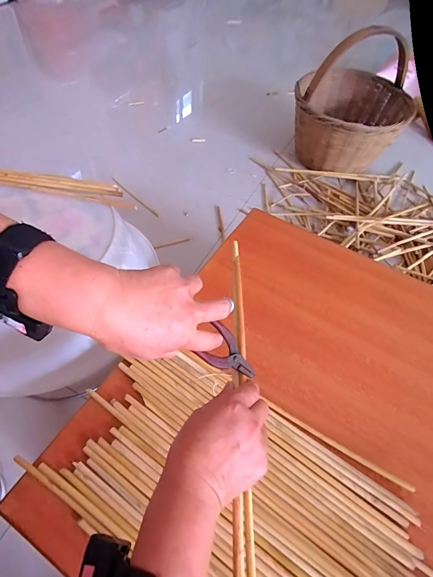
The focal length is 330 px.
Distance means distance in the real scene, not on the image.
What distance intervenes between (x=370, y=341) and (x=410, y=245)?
23.21 inches

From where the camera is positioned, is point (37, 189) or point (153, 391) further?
point (37, 189)

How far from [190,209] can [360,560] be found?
97.8 cm

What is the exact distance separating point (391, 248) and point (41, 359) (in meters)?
0.965

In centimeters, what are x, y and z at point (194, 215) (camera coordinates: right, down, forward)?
(-7.4, -24.7, 110.0)

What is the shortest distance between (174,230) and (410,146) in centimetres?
114.0

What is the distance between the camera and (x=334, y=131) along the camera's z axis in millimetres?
1101

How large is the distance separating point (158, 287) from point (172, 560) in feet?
0.669

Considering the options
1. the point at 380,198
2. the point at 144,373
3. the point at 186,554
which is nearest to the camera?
the point at 186,554

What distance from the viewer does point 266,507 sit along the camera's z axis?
42.1 cm

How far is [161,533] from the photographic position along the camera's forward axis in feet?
0.809

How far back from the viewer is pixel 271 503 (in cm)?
42.4

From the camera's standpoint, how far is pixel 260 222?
0.744 meters

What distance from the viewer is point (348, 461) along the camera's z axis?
0.461 meters

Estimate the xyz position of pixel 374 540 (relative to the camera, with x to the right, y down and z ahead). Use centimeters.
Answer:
(19.6, 31.3, 40.6)

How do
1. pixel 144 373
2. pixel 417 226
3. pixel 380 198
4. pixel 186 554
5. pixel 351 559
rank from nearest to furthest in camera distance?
pixel 186 554 → pixel 351 559 → pixel 144 373 → pixel 417 226 → pixel 380 198

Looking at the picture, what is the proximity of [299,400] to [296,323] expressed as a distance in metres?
0.139

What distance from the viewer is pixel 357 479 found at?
1.461ft

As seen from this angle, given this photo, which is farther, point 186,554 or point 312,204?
point 312,204

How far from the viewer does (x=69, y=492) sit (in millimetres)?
418

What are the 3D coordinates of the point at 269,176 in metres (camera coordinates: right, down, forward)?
(0.207, -0.434, 1.272)

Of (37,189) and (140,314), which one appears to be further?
(37,189)

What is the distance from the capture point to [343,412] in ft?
1.664
